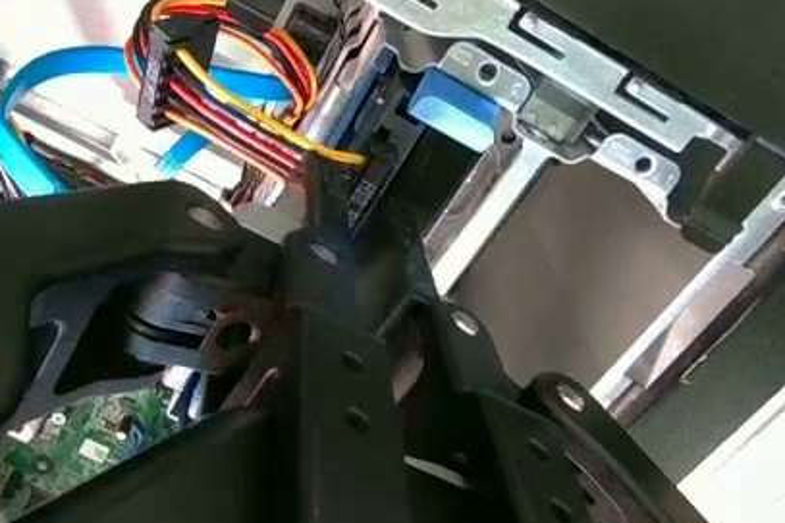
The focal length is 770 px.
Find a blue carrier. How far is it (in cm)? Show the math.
Pixel: (448, 109)
Edge pixels: (417, 89), (495, 131)
Size in the image = sqrt((495 - 417)**2 + (131 - 89)**2) = 89 px
Physical size ~ 1.6 cm
Depth = focal length * physical size / size in the image = 770 * 1.6 / 89 = 13.8 cm
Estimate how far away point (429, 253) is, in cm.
16.5
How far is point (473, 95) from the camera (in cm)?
14.6
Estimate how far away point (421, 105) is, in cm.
14.1
